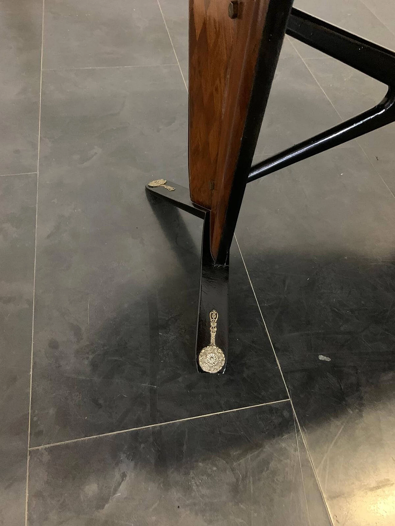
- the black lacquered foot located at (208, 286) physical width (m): 0.07
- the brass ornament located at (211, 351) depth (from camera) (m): 1.41
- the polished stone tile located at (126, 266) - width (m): 0.59
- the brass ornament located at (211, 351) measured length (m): 0.16
